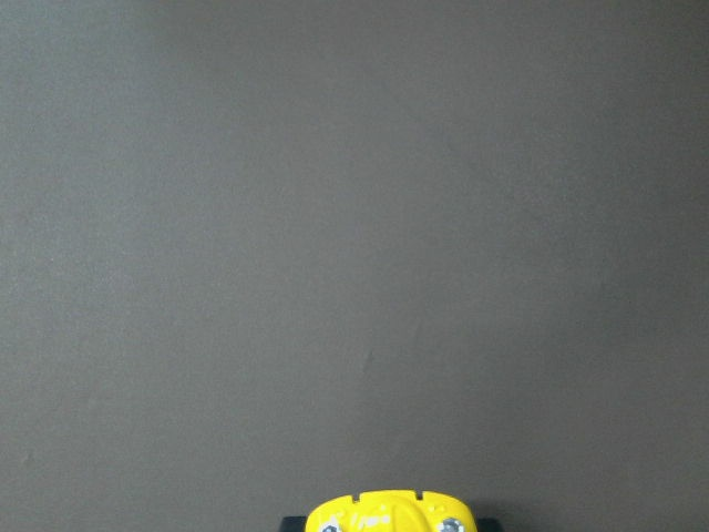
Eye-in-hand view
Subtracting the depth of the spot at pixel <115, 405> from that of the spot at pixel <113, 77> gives 30 mm.
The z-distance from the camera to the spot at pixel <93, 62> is 219 mm.
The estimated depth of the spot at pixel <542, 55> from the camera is 216 mm.
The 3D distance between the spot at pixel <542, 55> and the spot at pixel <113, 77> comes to 181 mm.
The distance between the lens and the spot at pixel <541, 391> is 186 mm.
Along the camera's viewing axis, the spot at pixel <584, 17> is 220 mm out.
